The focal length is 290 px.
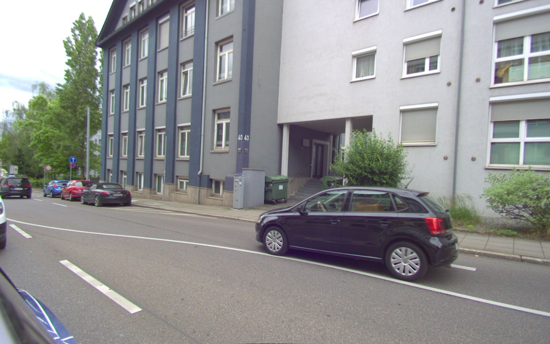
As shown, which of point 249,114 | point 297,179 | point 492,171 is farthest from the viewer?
point 297,179

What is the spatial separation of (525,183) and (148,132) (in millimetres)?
20743

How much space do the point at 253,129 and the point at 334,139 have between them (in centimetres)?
774

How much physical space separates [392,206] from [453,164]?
25.3 feet

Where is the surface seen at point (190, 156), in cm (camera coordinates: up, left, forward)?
(87, 481, 1716)

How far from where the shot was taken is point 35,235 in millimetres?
7357

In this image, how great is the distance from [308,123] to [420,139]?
6.71 meters

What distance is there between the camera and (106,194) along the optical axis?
15881mm

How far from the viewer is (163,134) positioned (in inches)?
788

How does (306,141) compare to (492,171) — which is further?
(306,141)

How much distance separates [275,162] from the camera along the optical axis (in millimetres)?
16270

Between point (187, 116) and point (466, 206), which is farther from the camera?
point (187, 116)

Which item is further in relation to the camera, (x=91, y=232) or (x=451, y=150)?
(x=451, y=150)

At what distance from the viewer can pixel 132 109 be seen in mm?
22666

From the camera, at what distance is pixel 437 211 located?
4927mm

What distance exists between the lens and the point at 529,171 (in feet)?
25.3

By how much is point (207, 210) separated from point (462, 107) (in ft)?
37.8

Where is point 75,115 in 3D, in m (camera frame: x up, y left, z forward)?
(6.63, 23.89, 35.03)

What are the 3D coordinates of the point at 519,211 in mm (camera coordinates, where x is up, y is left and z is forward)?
(-1043, -6690, 7680)

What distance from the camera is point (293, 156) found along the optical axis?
17602 millimetres

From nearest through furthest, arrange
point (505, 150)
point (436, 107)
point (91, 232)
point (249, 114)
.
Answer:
point (91, 232)
point (505, 150)
point (436, 107)
point (249, 114)

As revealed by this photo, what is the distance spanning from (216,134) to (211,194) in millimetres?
3312

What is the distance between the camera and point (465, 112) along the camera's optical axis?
10365mm
